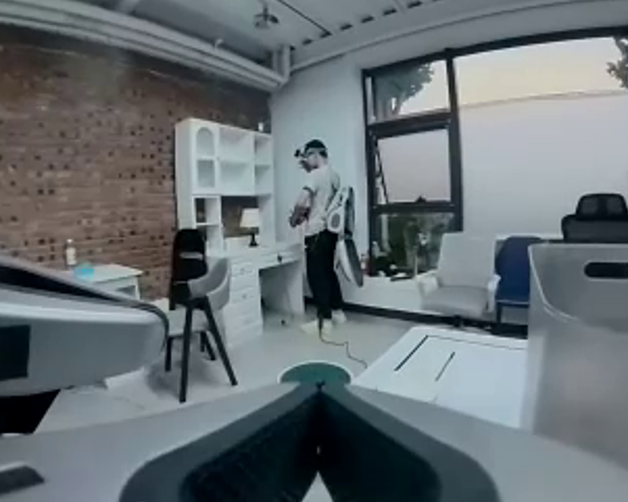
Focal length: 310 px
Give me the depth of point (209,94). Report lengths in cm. about 284.1 centimeters
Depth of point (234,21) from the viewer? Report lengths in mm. about 2462 millimeters
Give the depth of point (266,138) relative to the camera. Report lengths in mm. about 3106 millimeters
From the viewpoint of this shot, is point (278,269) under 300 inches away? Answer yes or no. yes
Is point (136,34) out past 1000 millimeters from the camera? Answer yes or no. yes
